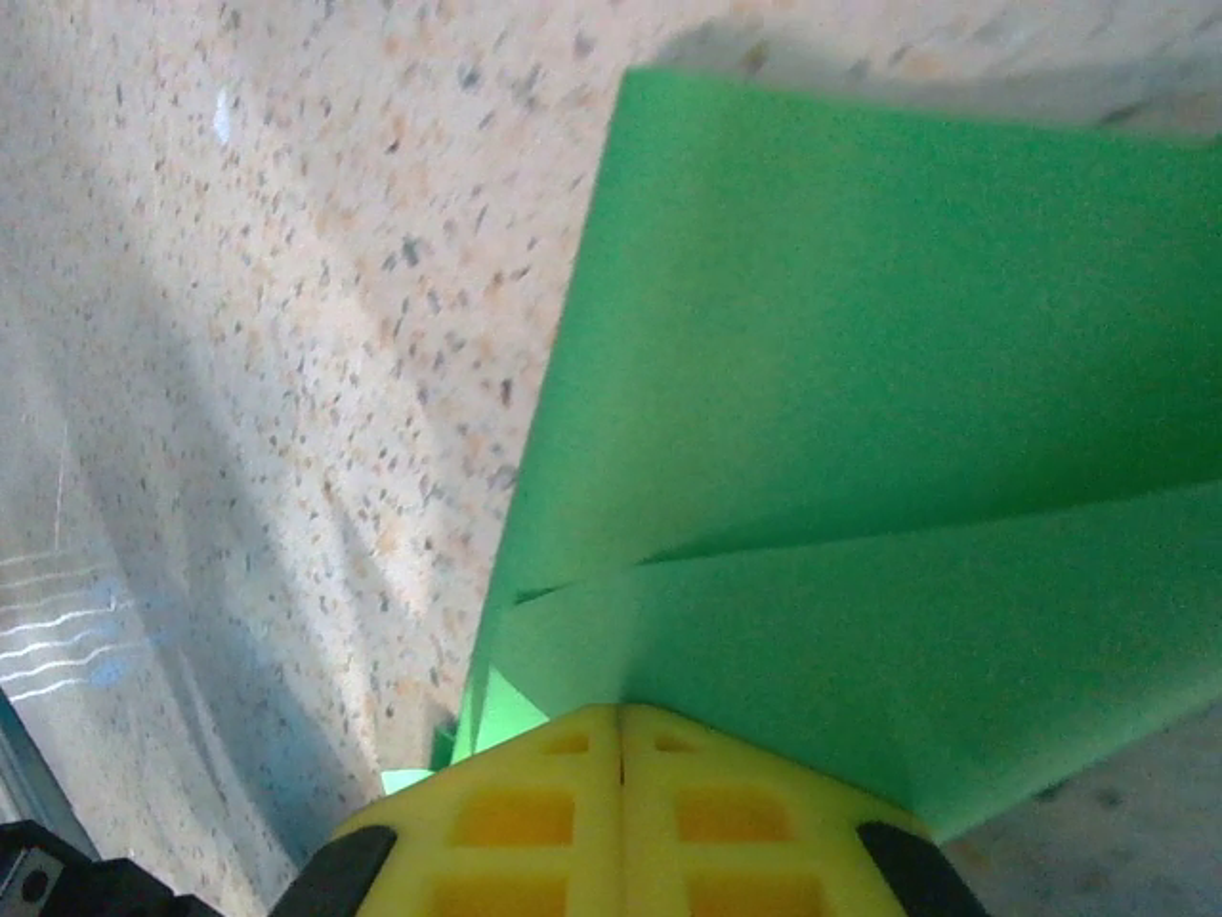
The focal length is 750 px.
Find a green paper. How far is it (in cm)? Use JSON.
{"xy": [875, 354], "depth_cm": 6.7}
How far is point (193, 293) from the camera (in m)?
0.174
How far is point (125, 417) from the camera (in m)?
0.222
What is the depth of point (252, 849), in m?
0.197
